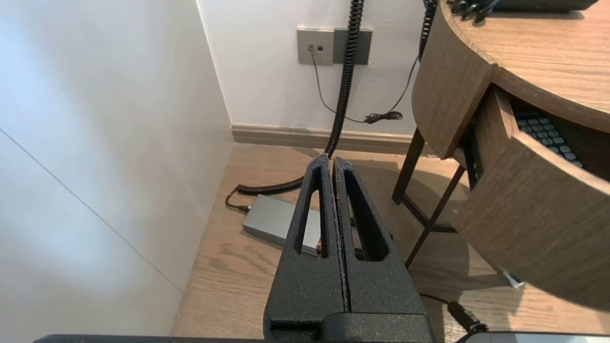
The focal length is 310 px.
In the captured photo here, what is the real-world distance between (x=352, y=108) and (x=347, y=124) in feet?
0.215

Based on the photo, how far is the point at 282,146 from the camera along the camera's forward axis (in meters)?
1.008

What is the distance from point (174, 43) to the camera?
1.990 feet

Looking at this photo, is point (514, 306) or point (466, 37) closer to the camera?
point (466, 37)

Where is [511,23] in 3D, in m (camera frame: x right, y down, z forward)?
(0.249, -0.183, 0.366)

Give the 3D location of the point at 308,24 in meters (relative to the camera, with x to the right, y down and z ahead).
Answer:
(0.011, -0.340, 0.690)

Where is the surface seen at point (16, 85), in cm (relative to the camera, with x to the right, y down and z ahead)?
(-29.7, -9.5, 32.1)

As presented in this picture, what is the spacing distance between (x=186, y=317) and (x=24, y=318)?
1.262ft

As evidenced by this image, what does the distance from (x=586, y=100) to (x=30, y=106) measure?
0.559 meters

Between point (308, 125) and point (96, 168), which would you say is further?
point (308, 125)

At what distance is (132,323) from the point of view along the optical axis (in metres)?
0.549

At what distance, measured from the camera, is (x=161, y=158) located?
0.595 m

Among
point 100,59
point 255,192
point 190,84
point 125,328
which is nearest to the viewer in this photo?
point 100,59

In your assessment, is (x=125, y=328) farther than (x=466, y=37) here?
Yes

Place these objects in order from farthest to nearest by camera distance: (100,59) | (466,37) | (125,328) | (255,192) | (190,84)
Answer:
(255,192), (190,84), (125,328), (100,59), (466,37)

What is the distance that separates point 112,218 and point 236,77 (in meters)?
0.496

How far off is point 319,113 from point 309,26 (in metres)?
0.255

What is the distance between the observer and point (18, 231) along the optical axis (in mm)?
335

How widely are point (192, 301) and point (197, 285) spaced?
0.038 meters

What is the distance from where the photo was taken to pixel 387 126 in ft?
2.997

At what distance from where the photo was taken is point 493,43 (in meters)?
0.341

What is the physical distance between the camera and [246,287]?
73.3 centimetres

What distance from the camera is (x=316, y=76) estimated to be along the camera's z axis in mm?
798
